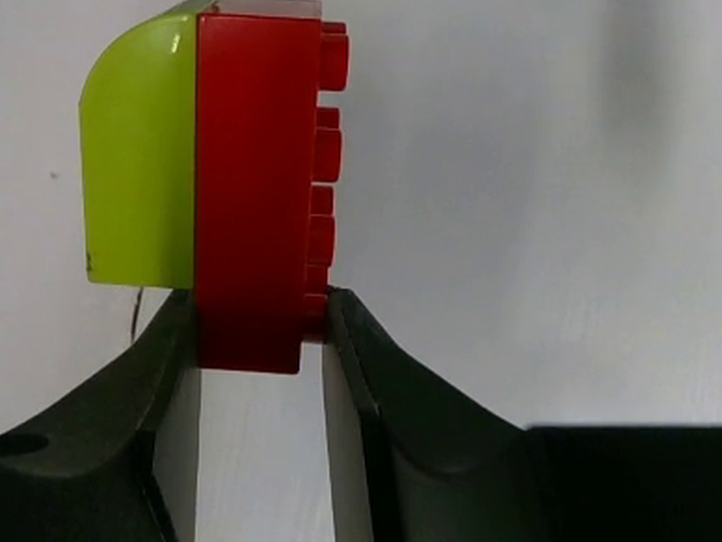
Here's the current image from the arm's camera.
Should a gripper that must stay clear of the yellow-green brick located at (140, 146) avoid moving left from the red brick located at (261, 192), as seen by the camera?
Yes

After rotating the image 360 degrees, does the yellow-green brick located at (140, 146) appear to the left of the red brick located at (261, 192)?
Yes

